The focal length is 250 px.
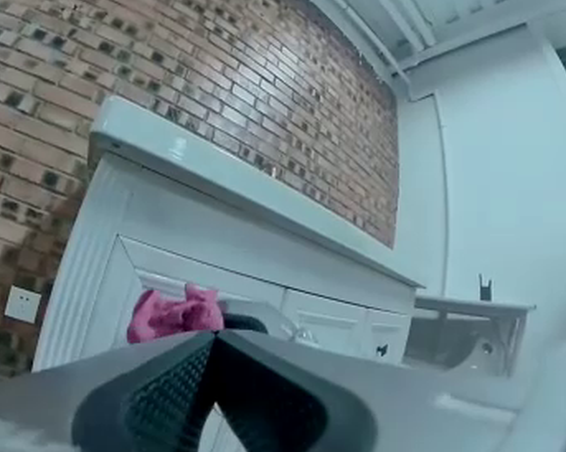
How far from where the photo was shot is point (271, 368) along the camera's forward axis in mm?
80

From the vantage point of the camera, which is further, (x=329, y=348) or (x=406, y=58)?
(x=406, y=58)

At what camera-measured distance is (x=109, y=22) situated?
1.816ft

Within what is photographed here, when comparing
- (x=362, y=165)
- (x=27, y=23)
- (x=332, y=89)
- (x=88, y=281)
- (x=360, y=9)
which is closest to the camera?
(x=88, y=281)

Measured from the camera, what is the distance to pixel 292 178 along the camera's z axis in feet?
3.715

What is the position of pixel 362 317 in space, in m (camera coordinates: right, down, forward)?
(0.196, 0.220, 0.612)

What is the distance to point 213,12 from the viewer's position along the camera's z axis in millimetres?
856

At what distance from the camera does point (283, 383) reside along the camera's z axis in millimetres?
75

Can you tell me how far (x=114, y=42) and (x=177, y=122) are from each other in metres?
0.372

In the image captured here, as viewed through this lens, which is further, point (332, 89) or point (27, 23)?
point (332, 89)

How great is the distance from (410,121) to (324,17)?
110.2 cm

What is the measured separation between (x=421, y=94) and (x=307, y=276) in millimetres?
2300

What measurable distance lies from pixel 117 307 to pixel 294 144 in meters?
1.058

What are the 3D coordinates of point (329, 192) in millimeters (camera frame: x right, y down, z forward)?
(241, -172, 1324)

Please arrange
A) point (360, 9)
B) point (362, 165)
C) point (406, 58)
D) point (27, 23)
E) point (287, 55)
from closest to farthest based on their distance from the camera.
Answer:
point (27, 23), point (287, 55), point (362, 165), point (360, 9), point (406, 58)

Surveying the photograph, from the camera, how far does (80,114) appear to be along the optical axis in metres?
0.521

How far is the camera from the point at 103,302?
0.750 feet

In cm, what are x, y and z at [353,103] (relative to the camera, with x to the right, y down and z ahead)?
(50.2, -79.5, 158.6)

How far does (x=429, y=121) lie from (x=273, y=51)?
1.497 meters

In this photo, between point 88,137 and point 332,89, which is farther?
point 332,89

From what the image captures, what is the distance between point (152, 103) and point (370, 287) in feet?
2.786

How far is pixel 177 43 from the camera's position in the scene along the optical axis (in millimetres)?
740

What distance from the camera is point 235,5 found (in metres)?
0.942
